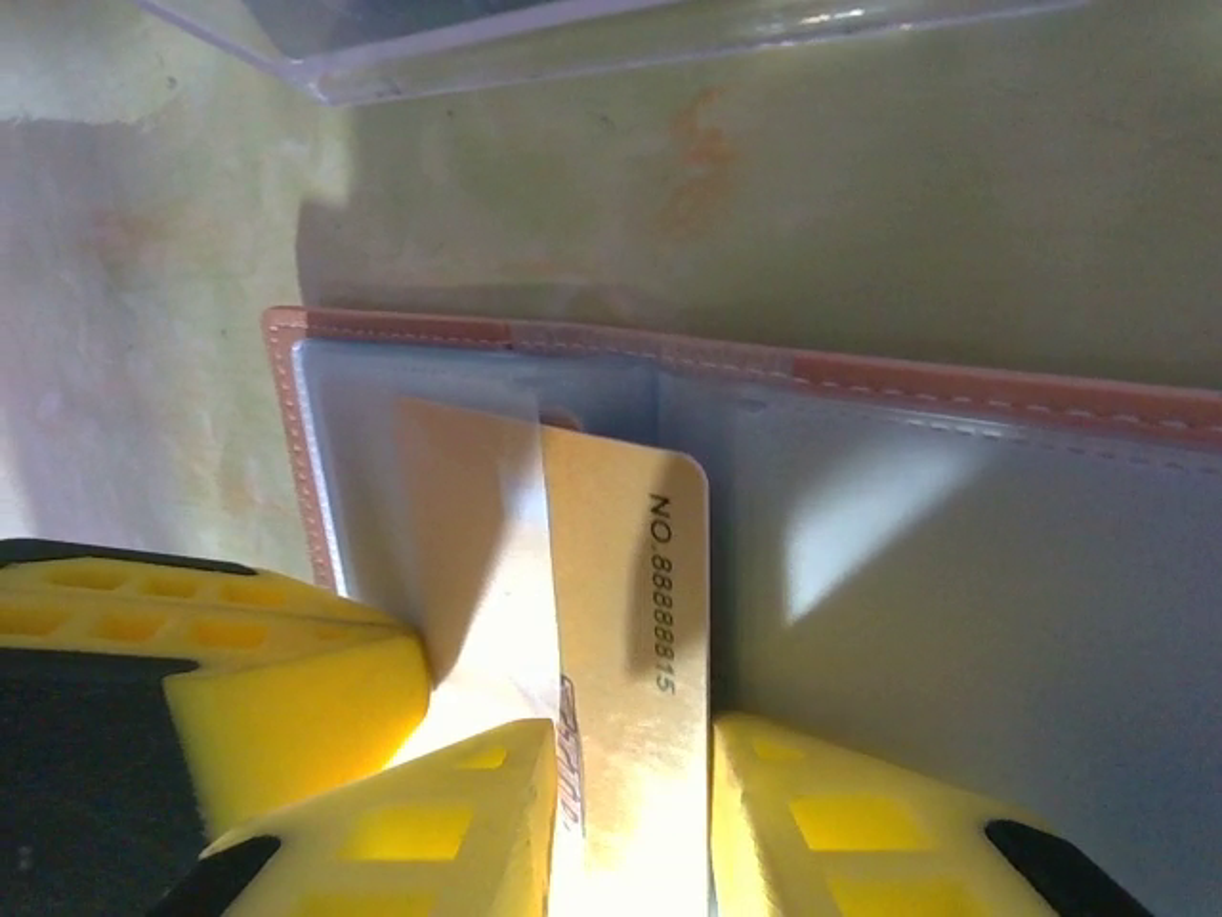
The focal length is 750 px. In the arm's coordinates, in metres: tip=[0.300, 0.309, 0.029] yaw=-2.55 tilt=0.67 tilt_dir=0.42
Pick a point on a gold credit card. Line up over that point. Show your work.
Gold credit card: at (640, 612)
Where the gripper would land: (630, 750)
Error right in the picture ≈ 0.003 m
Error up in the picture ≈ 0.020 m
Picture right, in the arm's axes = (cos(yaw), sin(yaw)) = (cos(-2.55), sin(-2.55)) = (-0.830, -0.558)
Picture up, in the arm's axes = (-sin(yaw), cos(yaw)) = (0.558, -0.830)
Move = error right * picture right + error up * picture up = 0.003 * (-0.830, -0.558) + 0.020 * (0.558, -0.830) = (0.009, -0.018) m
Goal = tip + move = (0.300, 0.309) + (0.009, -0.018) = (0.309, 0.291) m
Distance to move = sqrt(0.009^2 + (-0.018)^2) = 0.02012 m
Already lined up (within 0.02 m)? 0.02012 >= 0.02, so no
